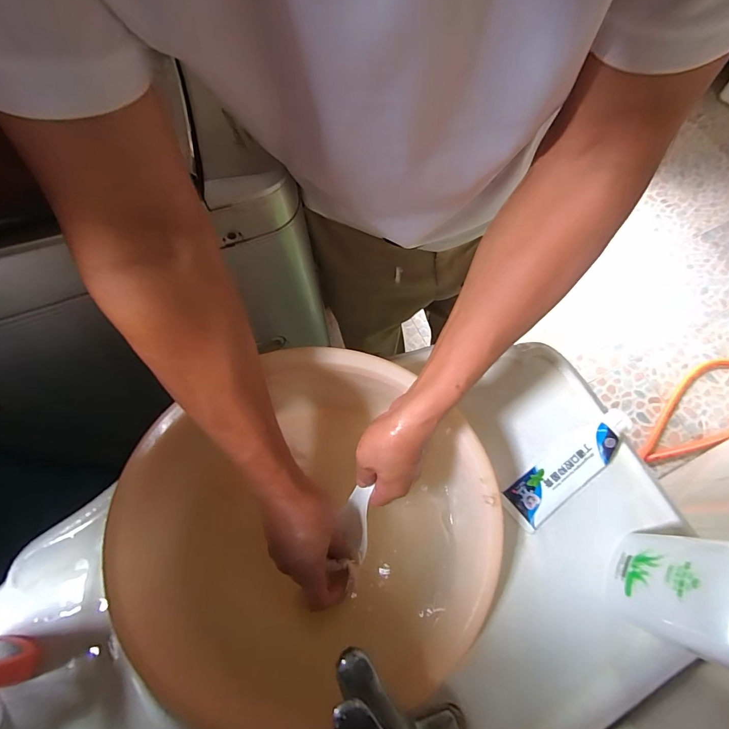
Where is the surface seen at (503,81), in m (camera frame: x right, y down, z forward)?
(0.079, -0.156, 0.217)

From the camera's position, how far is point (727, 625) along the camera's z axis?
0.249 meters

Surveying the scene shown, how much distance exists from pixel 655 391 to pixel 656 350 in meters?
0.184

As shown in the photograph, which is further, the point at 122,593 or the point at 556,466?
the point at 556,466

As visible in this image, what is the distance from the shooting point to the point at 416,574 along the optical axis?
43.1 cm

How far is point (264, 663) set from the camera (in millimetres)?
390

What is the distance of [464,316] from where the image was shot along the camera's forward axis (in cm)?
31.2

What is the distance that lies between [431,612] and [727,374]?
4.936ft

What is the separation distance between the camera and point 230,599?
1.323ft

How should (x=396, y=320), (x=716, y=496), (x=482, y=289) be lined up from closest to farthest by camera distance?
(x=482, y=289) → (x=396, y=320) → (x=716, y=496)

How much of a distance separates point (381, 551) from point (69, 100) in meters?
0.446

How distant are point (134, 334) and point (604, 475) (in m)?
0.499

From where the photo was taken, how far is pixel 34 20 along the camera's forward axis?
17.7 cm

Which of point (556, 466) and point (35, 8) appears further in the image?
point (556, 466)

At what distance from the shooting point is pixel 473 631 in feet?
1.208

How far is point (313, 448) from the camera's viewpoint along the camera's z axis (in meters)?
0.491

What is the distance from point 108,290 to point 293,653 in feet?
1.266

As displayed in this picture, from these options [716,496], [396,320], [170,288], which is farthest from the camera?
[716,496]

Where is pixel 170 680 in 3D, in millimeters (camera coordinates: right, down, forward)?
(-174, 289, 357)

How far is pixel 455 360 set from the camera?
0.313m

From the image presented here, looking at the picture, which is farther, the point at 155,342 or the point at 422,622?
the point at 422,622

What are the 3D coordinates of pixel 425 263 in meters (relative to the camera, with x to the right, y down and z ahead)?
(0.089, -0.139, 0.545)

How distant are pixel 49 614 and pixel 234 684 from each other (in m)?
0.214
